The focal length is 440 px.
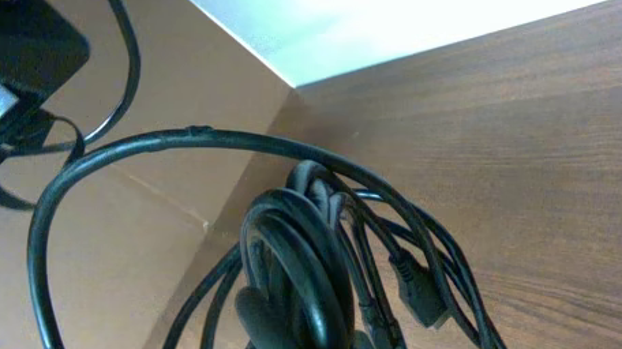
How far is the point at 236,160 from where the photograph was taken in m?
1.086

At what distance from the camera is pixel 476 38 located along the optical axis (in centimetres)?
71.2

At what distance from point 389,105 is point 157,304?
0.664 m

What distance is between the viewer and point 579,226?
16.52 inches

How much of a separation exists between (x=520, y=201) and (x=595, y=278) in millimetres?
122

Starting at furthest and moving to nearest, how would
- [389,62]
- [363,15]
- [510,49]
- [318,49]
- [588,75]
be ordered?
1. [318,49]
2. [389,62]
3. [363,15]
4. [510,49]
5. [588,75]

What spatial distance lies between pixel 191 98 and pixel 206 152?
127 mm

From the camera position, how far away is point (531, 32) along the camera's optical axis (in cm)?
62.9

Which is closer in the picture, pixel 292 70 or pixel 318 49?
pixel 318 49

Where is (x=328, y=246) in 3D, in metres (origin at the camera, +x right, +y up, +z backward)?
(0.004, -0.016, -0.101)

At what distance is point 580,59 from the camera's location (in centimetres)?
53.4

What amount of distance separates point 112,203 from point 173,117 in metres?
0.233

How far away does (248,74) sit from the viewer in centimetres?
111.6

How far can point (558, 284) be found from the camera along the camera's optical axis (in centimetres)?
40.2

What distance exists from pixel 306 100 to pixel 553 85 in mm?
617

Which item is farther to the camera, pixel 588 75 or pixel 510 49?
pixel 510 49

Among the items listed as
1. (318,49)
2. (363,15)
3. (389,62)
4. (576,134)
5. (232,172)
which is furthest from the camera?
(232,172)

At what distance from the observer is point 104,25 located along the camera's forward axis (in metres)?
0.909

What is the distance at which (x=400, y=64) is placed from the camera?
33.18 inches

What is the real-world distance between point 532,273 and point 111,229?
31.93 inches

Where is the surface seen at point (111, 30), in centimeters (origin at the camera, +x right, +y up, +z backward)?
(-40.6, 29.2, -91.8)

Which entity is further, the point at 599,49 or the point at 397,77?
the point at 397,77

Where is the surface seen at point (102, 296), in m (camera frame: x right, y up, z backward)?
(-0.435, -0.256, -0.925)
